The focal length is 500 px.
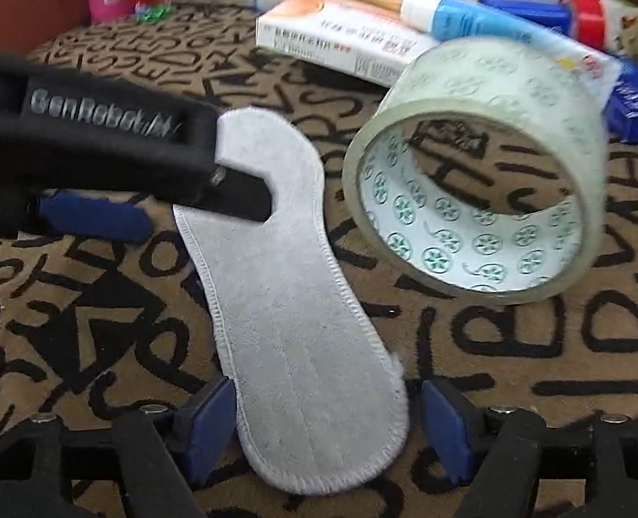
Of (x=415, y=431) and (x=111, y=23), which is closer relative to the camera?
(x=415, y=431)

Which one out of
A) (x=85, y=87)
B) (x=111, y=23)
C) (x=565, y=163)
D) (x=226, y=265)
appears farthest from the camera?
(x=111, y=23)

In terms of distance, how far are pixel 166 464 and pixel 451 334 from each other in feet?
0.415

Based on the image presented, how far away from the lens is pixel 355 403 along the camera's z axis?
5.62 inches

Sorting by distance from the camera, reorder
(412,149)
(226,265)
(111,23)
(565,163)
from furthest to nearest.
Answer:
1. (111,23)
2. (412,149)
3. (226,265)
4. (565,163)

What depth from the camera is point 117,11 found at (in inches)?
20.43

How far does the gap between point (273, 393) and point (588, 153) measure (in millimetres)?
119

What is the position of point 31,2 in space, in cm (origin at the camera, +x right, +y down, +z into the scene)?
(-33.6, -29.8, 46.4)

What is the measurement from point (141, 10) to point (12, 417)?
1.517 ft

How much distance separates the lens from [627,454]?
7.4cm

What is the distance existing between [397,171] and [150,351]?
11.8 cm

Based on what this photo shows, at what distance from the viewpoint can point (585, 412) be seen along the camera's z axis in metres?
0.147

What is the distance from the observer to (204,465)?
0.093 meters

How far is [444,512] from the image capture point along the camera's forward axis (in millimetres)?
132

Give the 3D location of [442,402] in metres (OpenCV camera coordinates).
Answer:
(0.028, 0.032, 0.109)

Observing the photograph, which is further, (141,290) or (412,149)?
(412,149)

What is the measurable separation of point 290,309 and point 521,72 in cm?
11.3

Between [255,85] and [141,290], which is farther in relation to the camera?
[255,85]

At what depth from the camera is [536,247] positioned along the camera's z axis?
183 mm

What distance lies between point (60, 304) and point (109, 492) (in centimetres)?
9.8

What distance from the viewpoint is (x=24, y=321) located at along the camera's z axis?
201mm

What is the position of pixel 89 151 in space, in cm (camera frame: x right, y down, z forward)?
(-5.1, -2.4, 10.2)

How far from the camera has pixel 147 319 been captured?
0.642ft
